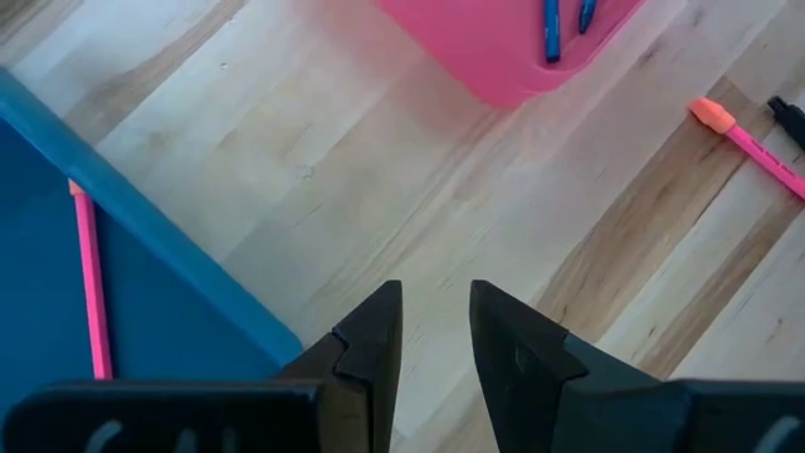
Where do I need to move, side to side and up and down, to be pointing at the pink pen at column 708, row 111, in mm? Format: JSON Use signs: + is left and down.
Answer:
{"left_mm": -163, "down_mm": -41}
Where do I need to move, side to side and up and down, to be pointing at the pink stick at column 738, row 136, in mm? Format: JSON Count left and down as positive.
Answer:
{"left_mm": -182, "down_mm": -27}
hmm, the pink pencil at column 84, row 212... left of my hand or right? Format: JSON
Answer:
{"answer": "left"}
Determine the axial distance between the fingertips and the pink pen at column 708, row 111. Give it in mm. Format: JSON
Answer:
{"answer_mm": 145}
